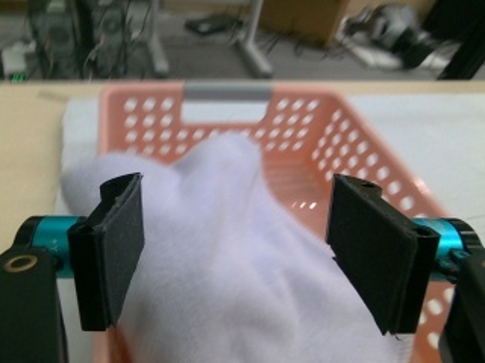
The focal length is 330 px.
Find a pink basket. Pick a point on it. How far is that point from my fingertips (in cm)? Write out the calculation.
Where the fingertips would meet: pixel (232, 203), depth ≈ 11.4 cm
Pink basket: pixel (314, 136), depth ≈ 32.7 cm
Ahead = object depth - fingertip depth = 32.7 - 11.4 = 21.3 cm
Right of the fingertips ≈ 9.9 cm
Down from the fingertips ≈ -5.2 cm
Distance = √(ahead² + right² + down²) = √(21.3² + 9.9² + (-5.2)²) = 24.1 cm
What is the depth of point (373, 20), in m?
2.304
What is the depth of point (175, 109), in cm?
28.2
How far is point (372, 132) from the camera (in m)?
0.263
